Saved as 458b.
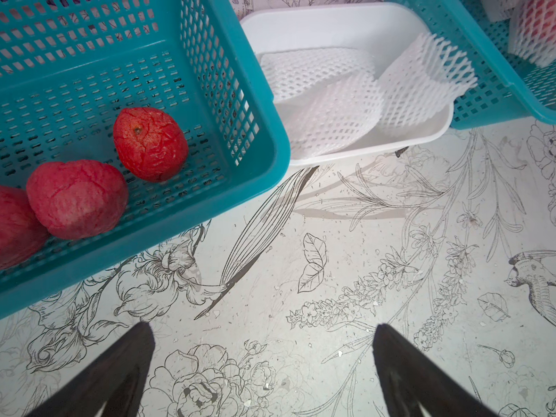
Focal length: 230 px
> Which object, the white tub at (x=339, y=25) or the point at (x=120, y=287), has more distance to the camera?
white tub at (x=339, y=25)
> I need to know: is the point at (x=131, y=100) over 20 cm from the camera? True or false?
True.
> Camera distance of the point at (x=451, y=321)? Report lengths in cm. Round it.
31
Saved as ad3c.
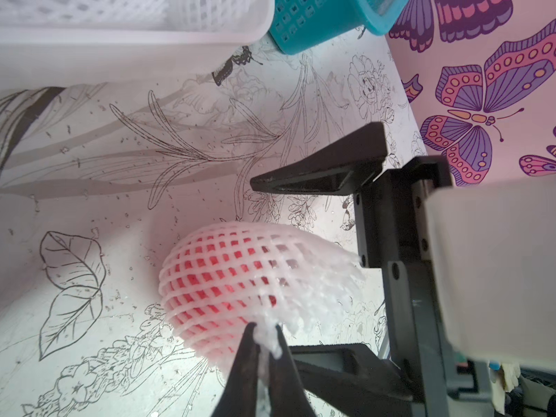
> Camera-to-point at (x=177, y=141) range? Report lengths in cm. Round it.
18
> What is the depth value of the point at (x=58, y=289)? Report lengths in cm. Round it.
13
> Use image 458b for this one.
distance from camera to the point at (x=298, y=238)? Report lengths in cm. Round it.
28
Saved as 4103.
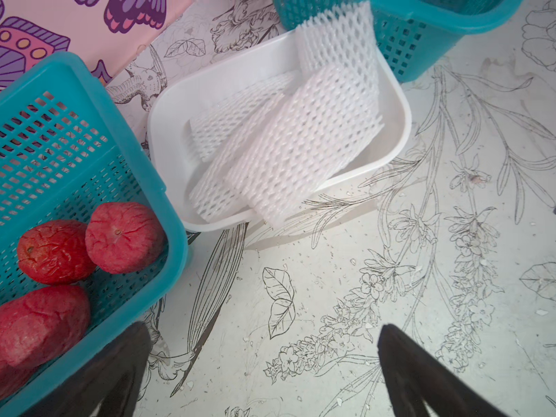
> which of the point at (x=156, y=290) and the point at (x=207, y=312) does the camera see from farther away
point at (x=207, y=312)
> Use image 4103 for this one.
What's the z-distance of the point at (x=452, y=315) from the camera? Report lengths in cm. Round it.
23
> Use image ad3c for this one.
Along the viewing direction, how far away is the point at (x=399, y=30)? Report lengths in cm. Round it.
48
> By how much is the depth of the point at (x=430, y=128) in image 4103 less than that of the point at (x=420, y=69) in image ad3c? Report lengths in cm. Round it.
22
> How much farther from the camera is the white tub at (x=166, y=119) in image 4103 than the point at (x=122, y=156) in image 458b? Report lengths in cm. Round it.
5
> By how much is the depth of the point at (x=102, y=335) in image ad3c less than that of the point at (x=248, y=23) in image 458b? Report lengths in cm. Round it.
10
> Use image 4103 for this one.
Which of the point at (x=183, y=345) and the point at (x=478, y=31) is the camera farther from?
point at (x=183, y=345)
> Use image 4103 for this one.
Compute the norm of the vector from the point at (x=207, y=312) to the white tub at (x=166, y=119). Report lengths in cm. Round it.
21
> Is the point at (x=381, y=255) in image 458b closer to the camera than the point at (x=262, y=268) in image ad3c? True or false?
False.
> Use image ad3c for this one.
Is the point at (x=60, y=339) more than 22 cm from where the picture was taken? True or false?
False.
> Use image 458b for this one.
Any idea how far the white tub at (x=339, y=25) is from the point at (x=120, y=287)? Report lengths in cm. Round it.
38
